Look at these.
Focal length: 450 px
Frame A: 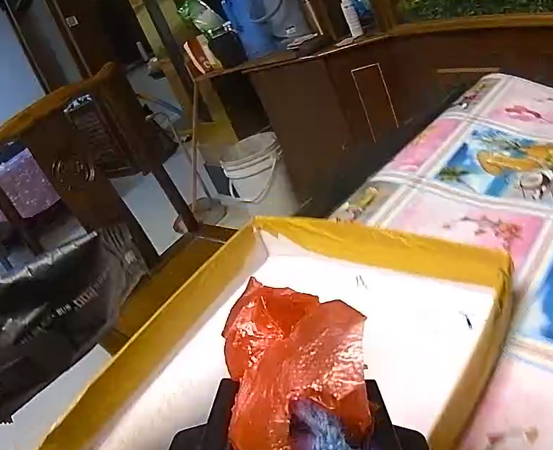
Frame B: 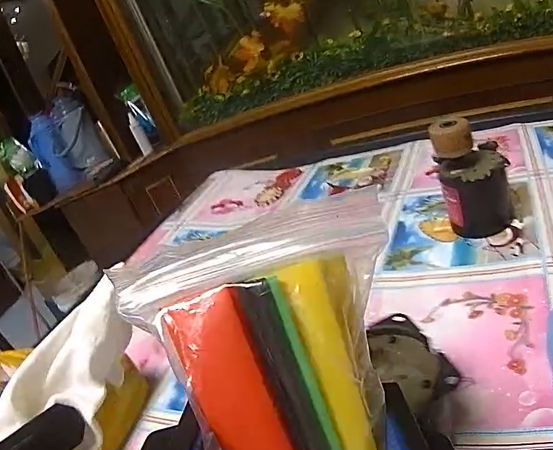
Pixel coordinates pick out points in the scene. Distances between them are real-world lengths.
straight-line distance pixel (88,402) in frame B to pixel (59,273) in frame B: 231.8 cm.
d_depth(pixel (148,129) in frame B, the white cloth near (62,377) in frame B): 149.1 cm.
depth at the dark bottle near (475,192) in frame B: 32.3 cm.
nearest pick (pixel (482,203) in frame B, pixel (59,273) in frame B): Pixel (482,203) in frame B.
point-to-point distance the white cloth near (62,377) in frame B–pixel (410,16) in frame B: 129.5 cm.
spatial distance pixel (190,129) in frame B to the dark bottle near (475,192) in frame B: 139.8 cm.
